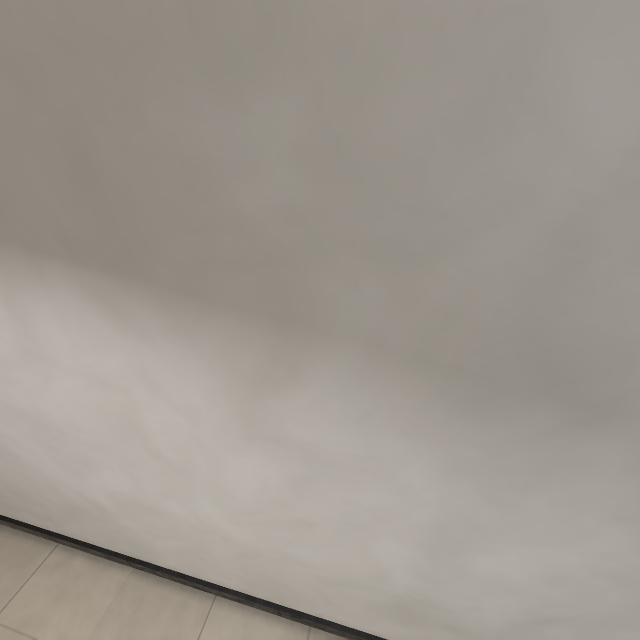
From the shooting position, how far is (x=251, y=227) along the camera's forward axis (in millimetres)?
464

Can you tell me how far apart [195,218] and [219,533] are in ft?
3.929

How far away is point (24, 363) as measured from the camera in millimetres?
820

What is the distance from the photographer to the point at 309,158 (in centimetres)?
39.5

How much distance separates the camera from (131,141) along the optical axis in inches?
17.23

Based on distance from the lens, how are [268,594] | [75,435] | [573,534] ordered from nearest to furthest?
[573,534] < [75,435] < [268,594]

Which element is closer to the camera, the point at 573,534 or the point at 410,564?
the point at 573,534

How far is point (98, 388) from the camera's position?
2.622 ft

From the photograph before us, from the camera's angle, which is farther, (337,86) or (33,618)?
(33,618)

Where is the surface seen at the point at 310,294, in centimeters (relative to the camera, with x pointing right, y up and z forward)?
(-1.6, 4.4, 50.1)

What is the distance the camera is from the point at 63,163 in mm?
481

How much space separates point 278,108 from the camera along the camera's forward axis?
0.374m

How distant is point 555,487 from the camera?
601mm

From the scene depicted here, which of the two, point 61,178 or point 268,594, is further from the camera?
point 268,594

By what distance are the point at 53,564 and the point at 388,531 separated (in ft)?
6.450

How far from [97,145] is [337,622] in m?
1.936

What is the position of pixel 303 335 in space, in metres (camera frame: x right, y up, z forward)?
(-0.031, -0.029, 0.549)

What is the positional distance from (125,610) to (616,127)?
2374mm

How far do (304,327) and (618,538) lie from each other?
83.2 centimetres

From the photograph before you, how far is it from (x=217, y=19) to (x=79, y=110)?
257 mm

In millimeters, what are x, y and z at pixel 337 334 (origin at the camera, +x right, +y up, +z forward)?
(32, -27, 531)

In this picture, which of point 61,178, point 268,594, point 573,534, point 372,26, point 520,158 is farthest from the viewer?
point 268,594

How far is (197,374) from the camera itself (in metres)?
0.676
